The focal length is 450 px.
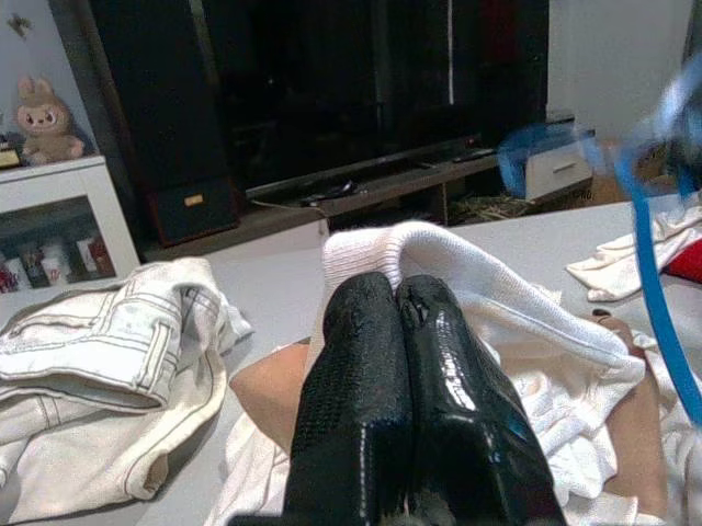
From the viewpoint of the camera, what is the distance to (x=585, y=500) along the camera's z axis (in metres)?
0.195

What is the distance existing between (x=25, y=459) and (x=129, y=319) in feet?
0.365

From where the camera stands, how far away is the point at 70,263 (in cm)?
113.2

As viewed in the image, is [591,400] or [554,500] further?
[591,400]

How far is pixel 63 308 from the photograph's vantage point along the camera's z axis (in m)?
0.369

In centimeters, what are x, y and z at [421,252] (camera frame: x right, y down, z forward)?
(1.7, -0.2, 11.1)

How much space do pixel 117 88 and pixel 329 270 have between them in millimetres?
1185

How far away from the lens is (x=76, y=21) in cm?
119.1

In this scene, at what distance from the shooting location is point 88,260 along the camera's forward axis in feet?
3.774

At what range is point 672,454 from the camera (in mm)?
228

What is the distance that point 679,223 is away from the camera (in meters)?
0.503

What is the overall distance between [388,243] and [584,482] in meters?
0.164

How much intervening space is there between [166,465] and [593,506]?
0.850 ft

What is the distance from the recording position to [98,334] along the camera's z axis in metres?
0.322

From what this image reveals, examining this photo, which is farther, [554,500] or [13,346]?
[13,346]

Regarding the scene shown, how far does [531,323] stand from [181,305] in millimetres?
302

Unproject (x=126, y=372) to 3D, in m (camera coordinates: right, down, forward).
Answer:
(-0.158, 0.077, 0.303)

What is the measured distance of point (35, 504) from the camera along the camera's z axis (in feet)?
0.935

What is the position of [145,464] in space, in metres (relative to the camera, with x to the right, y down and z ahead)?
(-0.135, 0.131, 0.282)

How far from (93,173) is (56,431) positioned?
89.1 cm

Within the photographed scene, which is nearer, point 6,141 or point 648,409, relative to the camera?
point 648,409

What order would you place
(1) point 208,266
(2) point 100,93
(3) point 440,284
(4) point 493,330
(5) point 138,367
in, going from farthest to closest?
(2) point 100,93, (1) point 208,266, (5) point 138,367, (4) point 493,330, (3) point 440,284

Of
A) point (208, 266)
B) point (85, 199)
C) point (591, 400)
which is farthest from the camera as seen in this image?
point (85, 199)
